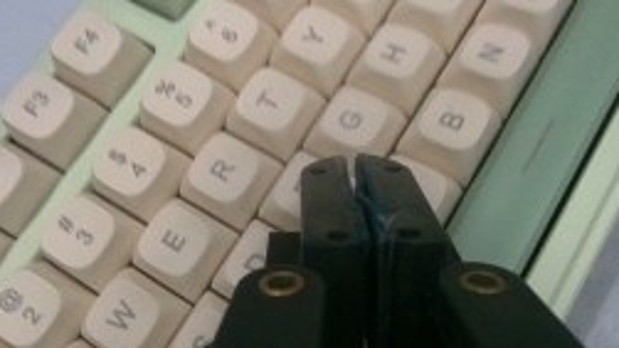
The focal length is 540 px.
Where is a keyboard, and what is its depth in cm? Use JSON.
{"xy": [477, 58], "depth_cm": 11.7}
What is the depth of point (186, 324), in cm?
10.9
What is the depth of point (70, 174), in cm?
12.6
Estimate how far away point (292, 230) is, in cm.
10.6
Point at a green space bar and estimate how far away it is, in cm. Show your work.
Pixel: (509, 203)
Edges: (535, 77), (605, 115)
Span in pixels = √((605 - 535)² + (115 - 77)²) = 80 px
Actual span ≈ 1.7 cm
Distance from the camera = focal length · actual span / span in pixels = 540 · 1.7 / 80 = 11.5 cm
